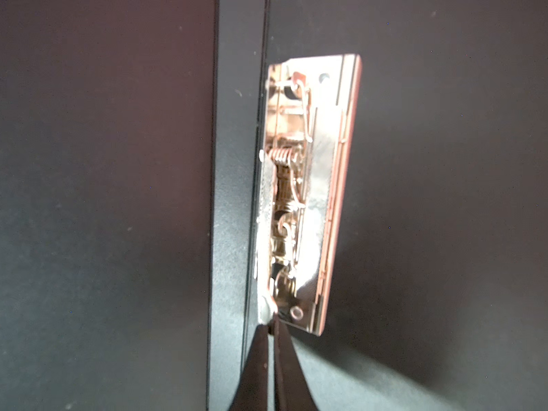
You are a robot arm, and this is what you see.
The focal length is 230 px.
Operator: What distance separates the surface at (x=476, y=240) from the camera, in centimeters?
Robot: 7.3 cm
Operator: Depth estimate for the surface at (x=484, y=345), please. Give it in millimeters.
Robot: 77 mm
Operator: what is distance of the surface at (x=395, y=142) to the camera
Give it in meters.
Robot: 0.078 m
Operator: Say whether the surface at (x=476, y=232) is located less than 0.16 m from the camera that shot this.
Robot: Yep
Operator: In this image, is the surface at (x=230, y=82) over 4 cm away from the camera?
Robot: Yep
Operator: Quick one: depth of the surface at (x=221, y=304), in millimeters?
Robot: 119 mm
